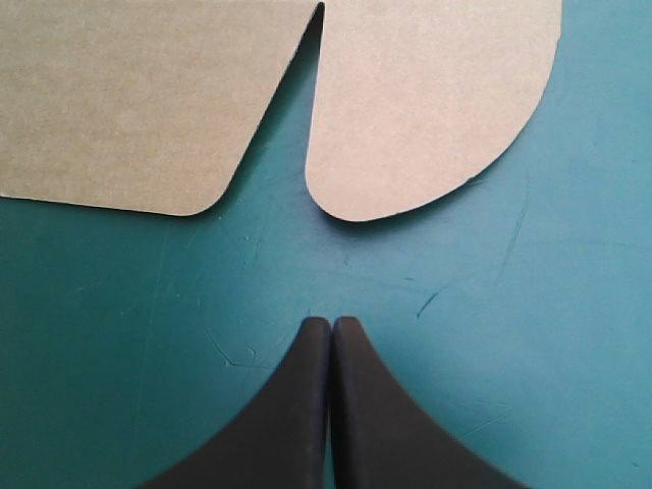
<question>Tell me how far into the scene the teal-green cover at column 123, row 337 sits, measured from the camera. Give it in inches.</question>
<answer>Maybe 8.1 inches.</answer>
<question>Camera distance of the spot at pixel column 103, row 355 in inches?</question>
<answer>About 8.0 inches from the camera.</answer>
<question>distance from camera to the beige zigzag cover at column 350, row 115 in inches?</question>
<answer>I can't find the beige zigzag cover in this picture.</answer>
<question>Estimate the true distance between the spot at pixel column 419, row 60 and the spot at pixel column 627, row 225. Give it in inches.</question>
<answer>Around 4.0 inches, point to point.</answer>
